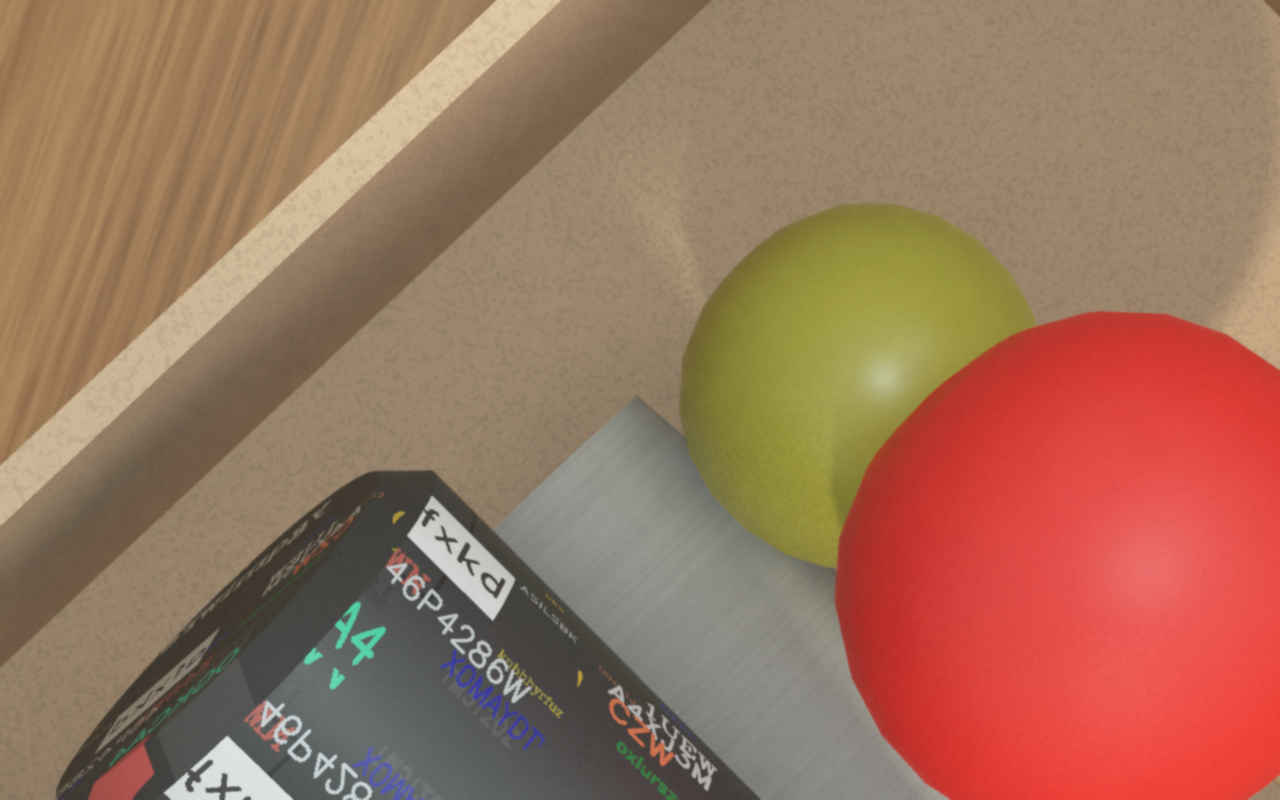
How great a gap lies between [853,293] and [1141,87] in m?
0.11

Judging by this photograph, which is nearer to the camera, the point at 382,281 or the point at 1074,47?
the point at 382,281

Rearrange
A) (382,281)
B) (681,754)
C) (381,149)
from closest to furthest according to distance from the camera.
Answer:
(381,149), (681,754), (382,281)

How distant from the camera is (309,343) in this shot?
0.54 m

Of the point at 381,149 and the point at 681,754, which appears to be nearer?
the point at 381,149

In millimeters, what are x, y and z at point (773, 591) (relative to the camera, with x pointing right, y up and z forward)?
(22, -32, 536)

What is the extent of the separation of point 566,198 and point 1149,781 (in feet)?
0.62

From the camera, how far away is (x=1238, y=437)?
17.61 inches

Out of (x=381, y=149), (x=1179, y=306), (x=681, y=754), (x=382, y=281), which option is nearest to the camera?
(x=381, y=149)

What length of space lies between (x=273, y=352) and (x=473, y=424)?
3.48 inches

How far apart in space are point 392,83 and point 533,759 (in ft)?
0.60

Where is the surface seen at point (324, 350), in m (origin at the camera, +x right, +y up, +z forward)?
(-0.056, 0.009, 0.571)

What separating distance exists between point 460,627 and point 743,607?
91 millimetres

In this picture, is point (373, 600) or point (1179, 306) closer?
point (373, 600)

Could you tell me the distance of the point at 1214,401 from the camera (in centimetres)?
44.9

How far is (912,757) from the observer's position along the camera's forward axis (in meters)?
0.47

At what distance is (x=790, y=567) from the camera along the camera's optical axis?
0.54 m

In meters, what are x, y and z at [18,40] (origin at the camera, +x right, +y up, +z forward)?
(-0.116, 0.067, 0.595)

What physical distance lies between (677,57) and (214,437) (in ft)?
0.38

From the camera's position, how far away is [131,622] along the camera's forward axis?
1.939 feet

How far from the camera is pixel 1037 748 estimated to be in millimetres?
447

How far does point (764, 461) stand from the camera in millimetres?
511

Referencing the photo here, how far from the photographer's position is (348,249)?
1.547ft
